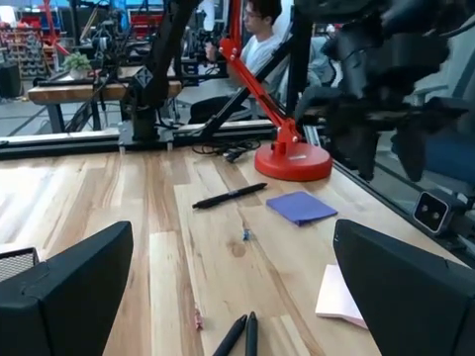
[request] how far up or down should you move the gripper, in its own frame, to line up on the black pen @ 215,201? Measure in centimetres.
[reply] Down: 15 centimetres.
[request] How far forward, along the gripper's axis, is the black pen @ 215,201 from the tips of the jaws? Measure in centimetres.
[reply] Approximately 37 centimetres.
